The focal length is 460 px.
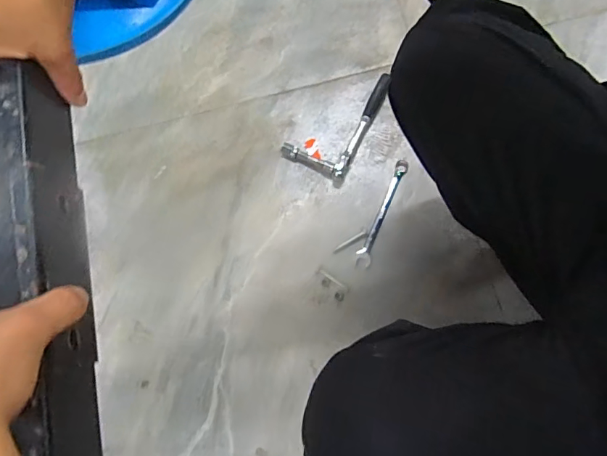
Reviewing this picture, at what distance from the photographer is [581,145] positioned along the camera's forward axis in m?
0.383

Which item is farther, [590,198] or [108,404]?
[108,404]

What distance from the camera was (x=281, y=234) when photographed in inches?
28.12

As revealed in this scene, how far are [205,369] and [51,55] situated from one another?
1.667 feet

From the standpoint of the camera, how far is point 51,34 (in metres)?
0.289

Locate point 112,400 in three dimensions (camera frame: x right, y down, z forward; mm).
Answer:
(-280, 254, 695)

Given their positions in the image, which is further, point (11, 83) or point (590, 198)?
point (590, 198)

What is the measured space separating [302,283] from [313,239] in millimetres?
71

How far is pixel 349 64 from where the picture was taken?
77.3 cm

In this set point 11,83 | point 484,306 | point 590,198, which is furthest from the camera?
point 484,306

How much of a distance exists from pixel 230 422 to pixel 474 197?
19.07 inches

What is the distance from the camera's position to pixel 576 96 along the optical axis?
36.9 centimetres

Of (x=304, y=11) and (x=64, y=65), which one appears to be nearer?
(x=64, y=65)

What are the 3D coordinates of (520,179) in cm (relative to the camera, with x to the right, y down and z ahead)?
(20.4, -4.5, 41.4)

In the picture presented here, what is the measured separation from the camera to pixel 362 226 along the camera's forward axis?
0.708 meters

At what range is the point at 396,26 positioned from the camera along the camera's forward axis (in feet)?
2.548

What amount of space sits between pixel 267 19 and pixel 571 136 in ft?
1.922

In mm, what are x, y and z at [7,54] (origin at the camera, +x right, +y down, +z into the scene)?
(-176, -103, 287)

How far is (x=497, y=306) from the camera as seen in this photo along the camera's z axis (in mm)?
680

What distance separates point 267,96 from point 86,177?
1.047 ft

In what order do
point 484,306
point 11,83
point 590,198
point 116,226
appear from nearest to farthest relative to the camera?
point 11,83 → point 590,198 → point 484,306 → point 116,226

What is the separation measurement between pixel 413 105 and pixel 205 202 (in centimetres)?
43.7

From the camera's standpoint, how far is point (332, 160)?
739mm
